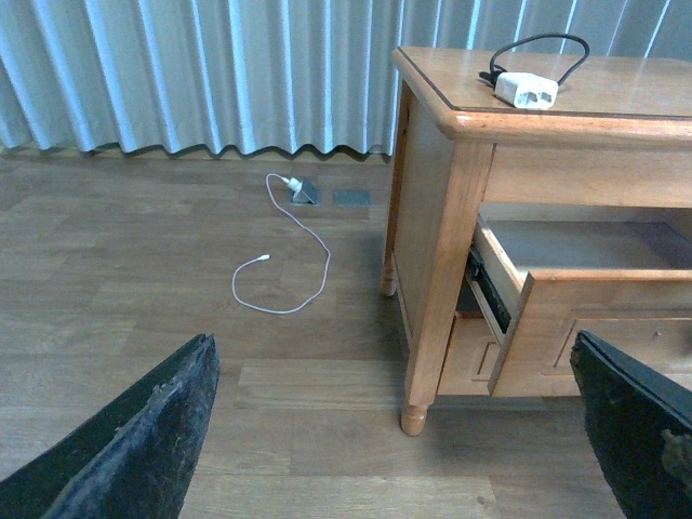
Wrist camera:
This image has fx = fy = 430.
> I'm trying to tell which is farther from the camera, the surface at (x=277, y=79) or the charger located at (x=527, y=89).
surface at (x=277, y=79)
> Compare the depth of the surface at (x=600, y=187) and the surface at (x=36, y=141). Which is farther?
surface at (x=36, y=141)
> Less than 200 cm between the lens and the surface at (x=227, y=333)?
Yes.
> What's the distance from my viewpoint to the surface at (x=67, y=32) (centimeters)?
143.5
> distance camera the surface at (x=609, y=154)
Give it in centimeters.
41.0
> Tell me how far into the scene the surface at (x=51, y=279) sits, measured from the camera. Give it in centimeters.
102.6
